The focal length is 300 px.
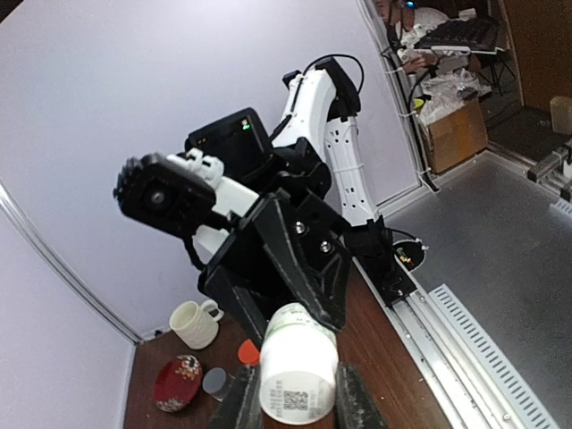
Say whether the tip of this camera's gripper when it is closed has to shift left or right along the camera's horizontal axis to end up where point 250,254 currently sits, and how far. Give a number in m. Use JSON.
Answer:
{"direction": "left", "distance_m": 0.028}

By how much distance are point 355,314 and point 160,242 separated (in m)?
0.515

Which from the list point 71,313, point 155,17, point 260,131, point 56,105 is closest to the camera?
point 260,131

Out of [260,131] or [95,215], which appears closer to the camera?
[260,131]

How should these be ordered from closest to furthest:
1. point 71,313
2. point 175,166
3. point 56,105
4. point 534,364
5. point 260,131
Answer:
point 175,166
point 260,131
point 534,364
point 56,105
point 71,313

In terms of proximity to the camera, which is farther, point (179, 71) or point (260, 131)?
point (179, 71)

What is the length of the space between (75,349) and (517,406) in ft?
3.139

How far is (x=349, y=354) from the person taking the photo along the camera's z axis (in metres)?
0.510

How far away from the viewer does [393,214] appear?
75.4 cm

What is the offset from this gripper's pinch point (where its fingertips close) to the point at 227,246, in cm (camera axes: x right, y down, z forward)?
(-4.2, -3.9, 8.8)

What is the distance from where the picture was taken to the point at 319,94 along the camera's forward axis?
0.399 metres

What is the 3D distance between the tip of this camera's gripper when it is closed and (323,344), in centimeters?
1.5

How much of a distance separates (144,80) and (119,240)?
41.4cm

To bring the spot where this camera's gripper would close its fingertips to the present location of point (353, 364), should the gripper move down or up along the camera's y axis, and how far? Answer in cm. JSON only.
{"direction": "down", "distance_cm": 19.8}

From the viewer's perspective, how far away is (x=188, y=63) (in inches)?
21.52

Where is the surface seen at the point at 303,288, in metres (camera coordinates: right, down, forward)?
(0.004, 0.028, 0.129)

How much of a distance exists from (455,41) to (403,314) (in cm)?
53.6

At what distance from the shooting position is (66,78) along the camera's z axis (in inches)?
19.36

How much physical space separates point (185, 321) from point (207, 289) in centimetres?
60.3

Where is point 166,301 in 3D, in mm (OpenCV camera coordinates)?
(-382, 234, 827)

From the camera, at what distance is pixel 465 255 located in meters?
0.551

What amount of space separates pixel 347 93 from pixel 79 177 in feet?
2.108

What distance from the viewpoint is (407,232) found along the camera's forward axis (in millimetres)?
682

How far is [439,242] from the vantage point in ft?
2.004

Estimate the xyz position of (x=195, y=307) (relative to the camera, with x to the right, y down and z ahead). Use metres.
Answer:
(-0.246, 0.207, 0.701)

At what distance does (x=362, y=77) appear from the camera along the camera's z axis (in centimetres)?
62.9
